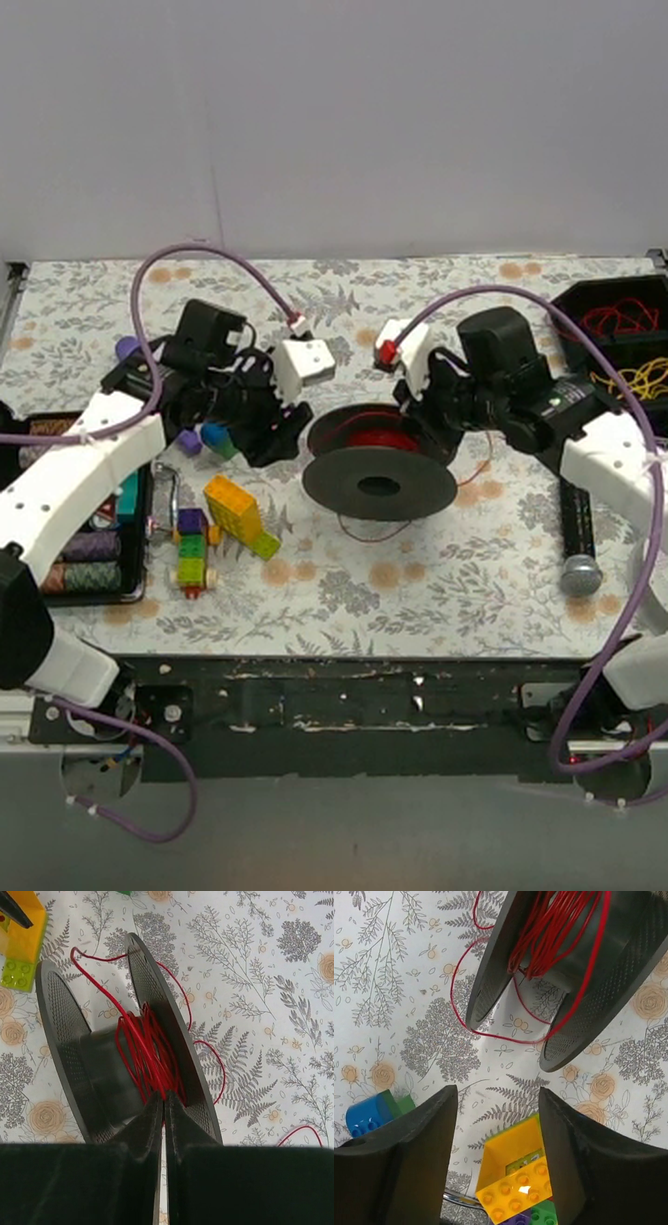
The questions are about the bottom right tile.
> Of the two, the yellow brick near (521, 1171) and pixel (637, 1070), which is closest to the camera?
That would be the yellow brick near (521, 1171).
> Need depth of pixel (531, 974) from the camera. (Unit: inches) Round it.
Around 8 inches.
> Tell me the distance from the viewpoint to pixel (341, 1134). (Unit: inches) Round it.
Pixel (341, 1134) sits about 13 inches away.
